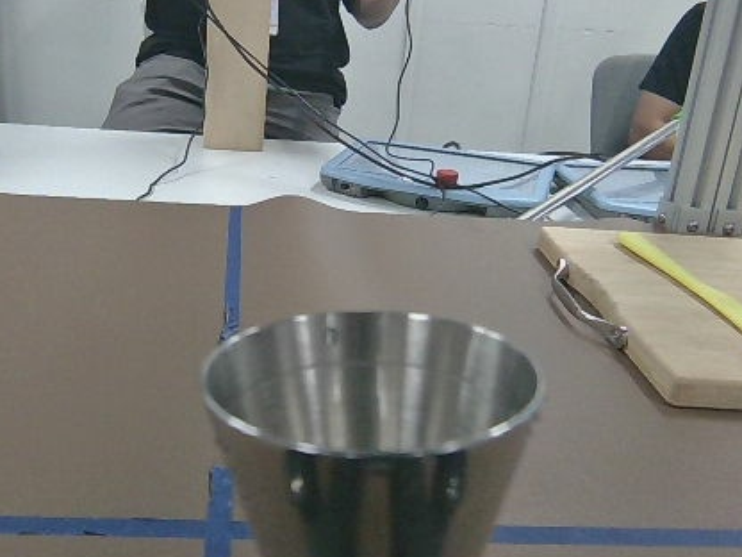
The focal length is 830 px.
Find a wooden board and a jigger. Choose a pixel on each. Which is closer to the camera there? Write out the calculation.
Wooden board: at (685, 347), depth: about 45.8 cm
Jigger: at (380, 488), depth: about 16.3 cm
Depths: 16.3 < 45.8
Closer to the camera: jigger
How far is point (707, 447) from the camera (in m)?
0.40
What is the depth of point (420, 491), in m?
0.17
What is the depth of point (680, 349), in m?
0.46
